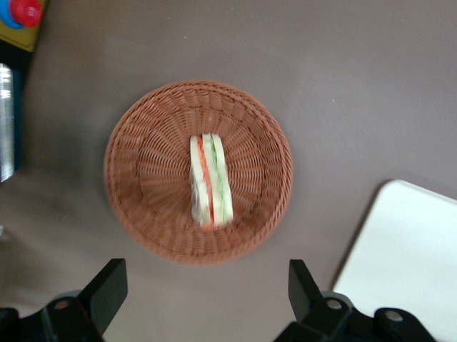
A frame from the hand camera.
Which way the sandwich moves to reach the tray at pixel (407, 264), left or right in the image: right.
Toward the tray at pixel (407, 264), the basket at pixel (143, 185) must move in the image in this vertical direction: down.
The tray at pixel (407, 264) sits, compared with the basket at pixel (143, 185), to the right in the photo.
Vertical direction of the sandwich from the tray at pixel (407, 264) in the frame: up
